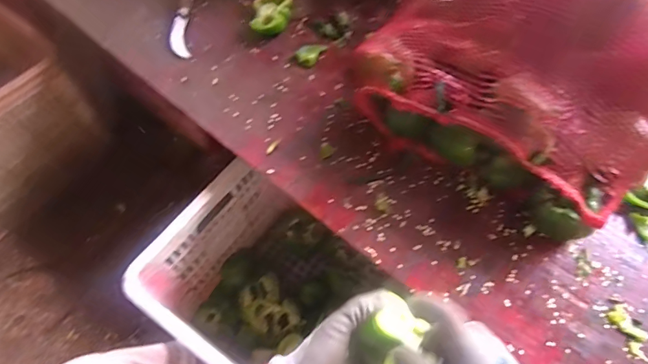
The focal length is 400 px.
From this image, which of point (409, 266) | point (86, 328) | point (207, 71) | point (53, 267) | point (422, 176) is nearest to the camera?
point (409, 266)

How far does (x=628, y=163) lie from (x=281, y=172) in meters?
0.437

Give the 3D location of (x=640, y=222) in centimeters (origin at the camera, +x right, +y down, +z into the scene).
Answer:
(44.2, 5.7, 55.3)

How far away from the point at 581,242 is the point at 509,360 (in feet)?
1.023

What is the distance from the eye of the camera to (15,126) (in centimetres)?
90.2

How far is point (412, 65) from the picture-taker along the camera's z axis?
0.527 metres

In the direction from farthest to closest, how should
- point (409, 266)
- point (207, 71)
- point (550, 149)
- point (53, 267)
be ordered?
point (53, 267)
point (207, 71)
point (409, 266)
point (550, 149)

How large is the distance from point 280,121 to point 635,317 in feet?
1.818

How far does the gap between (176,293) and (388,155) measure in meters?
0.451

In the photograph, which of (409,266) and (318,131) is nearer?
(409,266)

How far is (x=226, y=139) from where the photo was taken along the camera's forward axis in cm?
61.7

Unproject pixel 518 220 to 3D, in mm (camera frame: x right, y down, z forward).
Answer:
(274, 55, 562)

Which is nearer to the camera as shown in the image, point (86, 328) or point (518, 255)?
point (518, 255)

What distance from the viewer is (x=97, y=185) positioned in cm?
99.6

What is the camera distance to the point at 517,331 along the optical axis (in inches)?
19.04

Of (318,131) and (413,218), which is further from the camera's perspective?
(318,131)

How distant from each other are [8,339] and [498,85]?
1062 millimetres

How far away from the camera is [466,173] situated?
23.68 inches

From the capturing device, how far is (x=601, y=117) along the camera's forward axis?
0.466 m

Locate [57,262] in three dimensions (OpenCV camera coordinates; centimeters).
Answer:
(-62.9, 19.1, 96.3)

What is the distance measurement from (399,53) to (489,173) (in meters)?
0.203

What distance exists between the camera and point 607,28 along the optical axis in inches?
18.06

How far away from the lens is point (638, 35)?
0.446 metres
